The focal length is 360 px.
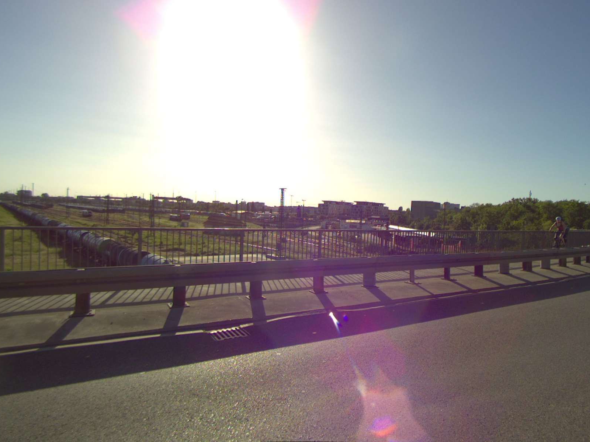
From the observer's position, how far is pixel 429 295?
729cm

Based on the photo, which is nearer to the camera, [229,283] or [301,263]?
[301,263]

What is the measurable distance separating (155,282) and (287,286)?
2.63m

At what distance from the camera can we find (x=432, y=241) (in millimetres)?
12895

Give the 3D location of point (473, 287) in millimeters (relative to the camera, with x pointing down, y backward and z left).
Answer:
(1478, -8285, -4127)

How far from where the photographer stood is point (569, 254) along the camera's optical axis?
13.5 m

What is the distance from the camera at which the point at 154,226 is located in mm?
8156

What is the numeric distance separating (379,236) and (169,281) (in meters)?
7.58

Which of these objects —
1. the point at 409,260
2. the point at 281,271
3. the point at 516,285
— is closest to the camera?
the point at 281,271

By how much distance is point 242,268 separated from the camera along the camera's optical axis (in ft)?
20.0

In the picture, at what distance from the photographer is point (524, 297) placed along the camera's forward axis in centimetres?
740

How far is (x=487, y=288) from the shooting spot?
27.2 ft

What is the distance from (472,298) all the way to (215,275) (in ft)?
16.8

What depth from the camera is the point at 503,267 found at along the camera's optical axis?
10427 mm

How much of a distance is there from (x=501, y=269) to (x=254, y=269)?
799 centimetres

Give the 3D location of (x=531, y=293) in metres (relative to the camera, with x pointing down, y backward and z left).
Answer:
(1.53, -7.81, -5.17)

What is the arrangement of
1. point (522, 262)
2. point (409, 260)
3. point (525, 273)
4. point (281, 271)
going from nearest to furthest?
1. point (281, 271)
2. point (409, 260)
3. point (525, 273)
4. point (522, 262)

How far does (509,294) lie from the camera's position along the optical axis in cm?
762

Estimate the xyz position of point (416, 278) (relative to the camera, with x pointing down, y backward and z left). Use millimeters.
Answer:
(1322, -8585, -2905)

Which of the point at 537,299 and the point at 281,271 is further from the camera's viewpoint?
the point at 537,299

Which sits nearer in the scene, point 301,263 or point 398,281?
point 301,263

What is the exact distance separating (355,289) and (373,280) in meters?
0.83

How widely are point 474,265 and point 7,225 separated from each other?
10715mm
